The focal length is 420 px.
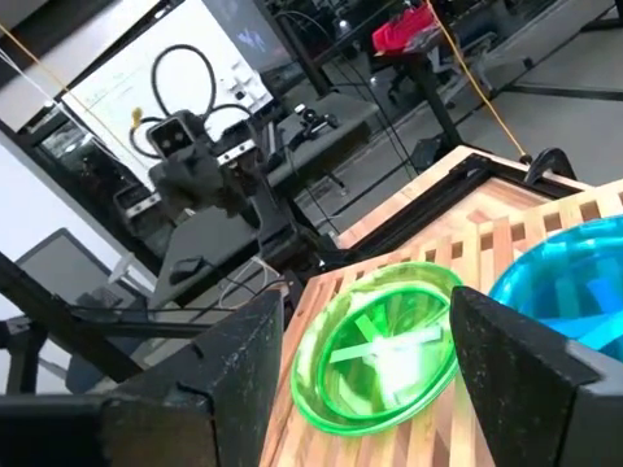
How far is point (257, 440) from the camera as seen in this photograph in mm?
82

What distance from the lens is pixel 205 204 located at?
1.659 feet

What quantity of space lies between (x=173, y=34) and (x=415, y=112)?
216.8 centimetres

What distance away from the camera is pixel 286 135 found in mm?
1289

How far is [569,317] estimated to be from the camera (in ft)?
0.827

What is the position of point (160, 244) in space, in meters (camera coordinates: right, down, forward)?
(-1.341, 0.098, 3.820)

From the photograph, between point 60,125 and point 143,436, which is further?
point 60,125

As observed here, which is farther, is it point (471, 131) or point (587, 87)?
point (471, 131)

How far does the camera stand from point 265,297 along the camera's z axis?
9.8 cm

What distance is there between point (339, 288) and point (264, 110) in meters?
3.187

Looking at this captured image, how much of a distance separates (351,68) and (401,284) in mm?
3857

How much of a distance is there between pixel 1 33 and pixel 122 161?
117.5cm

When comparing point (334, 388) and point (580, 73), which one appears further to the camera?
point (580, 73)

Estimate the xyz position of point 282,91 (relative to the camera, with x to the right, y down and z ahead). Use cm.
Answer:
(-24.0, -118.6, 354.4)

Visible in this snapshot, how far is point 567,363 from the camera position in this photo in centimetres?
6.5

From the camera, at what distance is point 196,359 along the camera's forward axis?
0.068 m

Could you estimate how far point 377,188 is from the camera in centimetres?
320.9

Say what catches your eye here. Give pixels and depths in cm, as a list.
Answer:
- blue plate (619, 304): 23.9 cm
- green plate (379, 344): 34.4 cm
